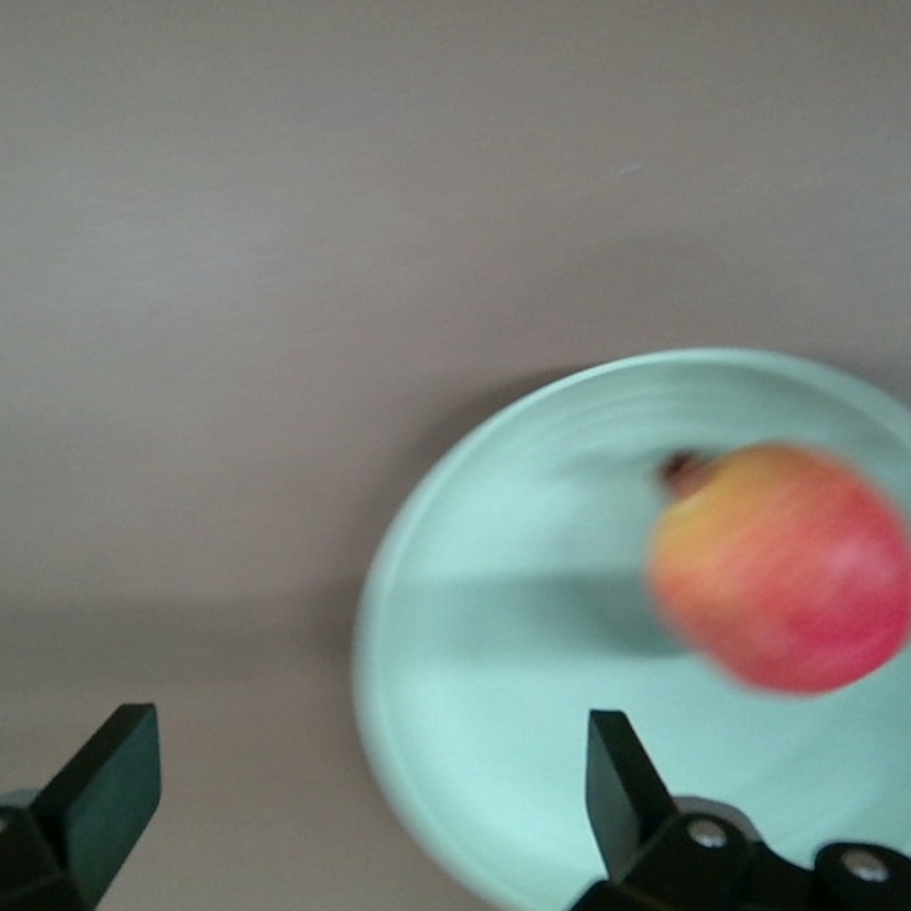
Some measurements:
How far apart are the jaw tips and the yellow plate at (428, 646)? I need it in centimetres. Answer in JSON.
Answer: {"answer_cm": null}
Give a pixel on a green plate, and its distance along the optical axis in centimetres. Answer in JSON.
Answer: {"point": [479, 743], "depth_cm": 28.1}
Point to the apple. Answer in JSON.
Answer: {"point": [784, 566]}
